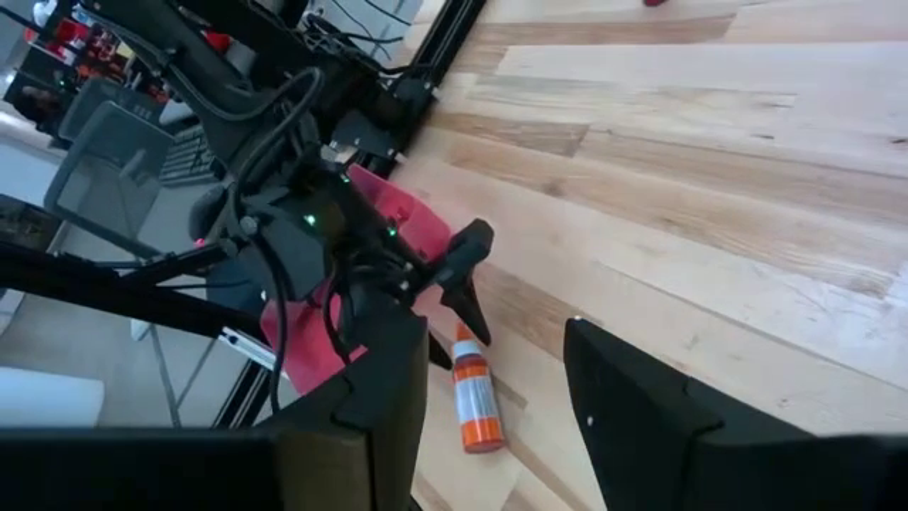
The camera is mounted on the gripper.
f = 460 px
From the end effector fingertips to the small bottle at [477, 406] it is 30.5 centimetres.
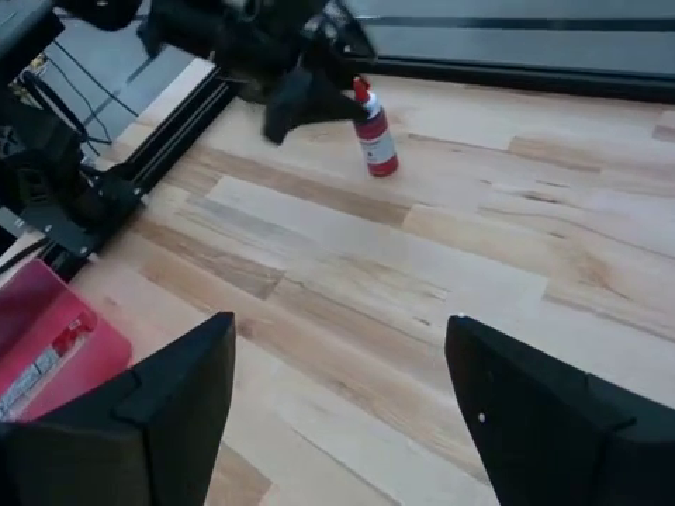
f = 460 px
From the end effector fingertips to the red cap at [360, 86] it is 39.1 centimetres.
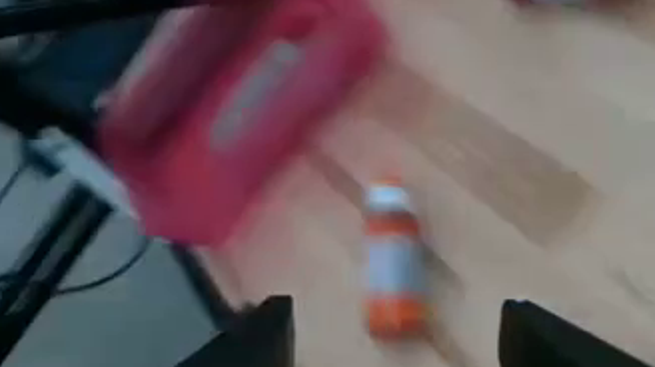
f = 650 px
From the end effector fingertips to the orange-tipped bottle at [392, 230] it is 29.9 centimetres.
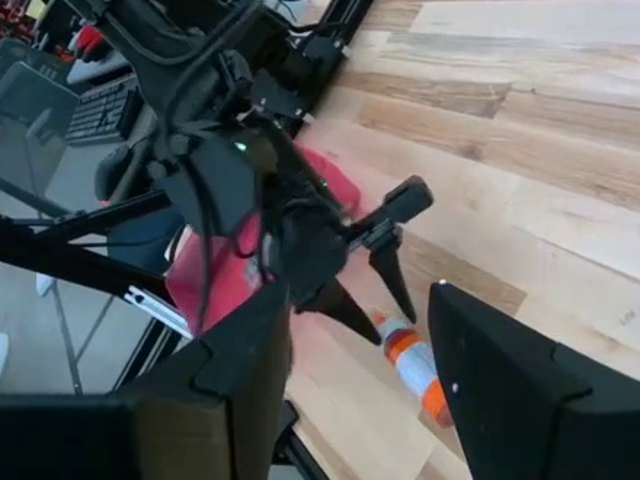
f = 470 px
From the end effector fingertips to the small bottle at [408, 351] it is 28.7 centimetres.
